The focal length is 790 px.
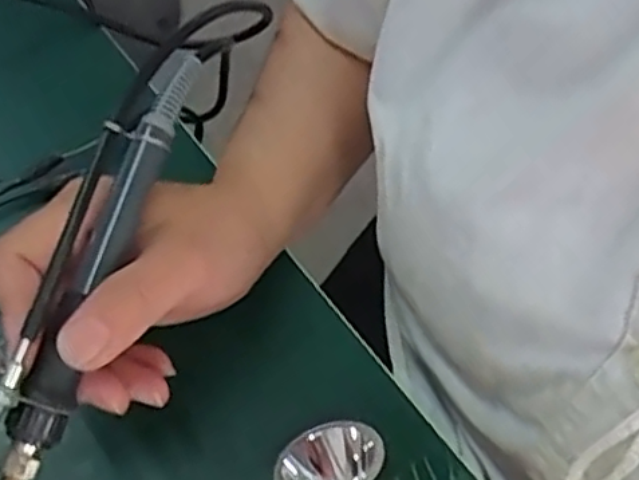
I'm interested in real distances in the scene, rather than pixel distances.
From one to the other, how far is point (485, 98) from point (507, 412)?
0.413 ft

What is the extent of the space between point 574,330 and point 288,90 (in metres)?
0.170

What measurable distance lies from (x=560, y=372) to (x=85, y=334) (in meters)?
0.160

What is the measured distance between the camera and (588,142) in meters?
0.244

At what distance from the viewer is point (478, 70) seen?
267 millimetres

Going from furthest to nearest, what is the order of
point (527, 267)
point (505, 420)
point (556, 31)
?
point (505, 420) > point (527, 267) > point (556, 31)

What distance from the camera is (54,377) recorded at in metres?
0.252

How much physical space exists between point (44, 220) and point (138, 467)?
0.375ft

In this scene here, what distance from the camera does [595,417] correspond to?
26.7 centimetres

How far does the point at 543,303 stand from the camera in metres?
0.271

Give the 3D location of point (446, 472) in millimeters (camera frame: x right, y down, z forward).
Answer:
(53, 97, 328)

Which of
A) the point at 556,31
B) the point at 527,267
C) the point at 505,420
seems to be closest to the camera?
the point at 556,31

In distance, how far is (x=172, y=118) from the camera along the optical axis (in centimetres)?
28.3

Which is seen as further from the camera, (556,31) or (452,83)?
(452,83)

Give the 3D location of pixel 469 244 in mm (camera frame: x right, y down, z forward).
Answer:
(52, 2, 282)

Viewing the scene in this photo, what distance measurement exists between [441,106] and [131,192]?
111 millimetres

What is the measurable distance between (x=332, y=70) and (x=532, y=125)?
4.90 inches

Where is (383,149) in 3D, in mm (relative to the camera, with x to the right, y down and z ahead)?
(24, -34, 309)

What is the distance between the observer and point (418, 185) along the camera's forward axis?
11.57 inches

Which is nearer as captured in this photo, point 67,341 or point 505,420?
point 67,341

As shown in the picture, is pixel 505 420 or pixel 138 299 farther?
pixel 505 420

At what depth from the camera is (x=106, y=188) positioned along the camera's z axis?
0.882 feet

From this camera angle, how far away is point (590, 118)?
9.53 inches
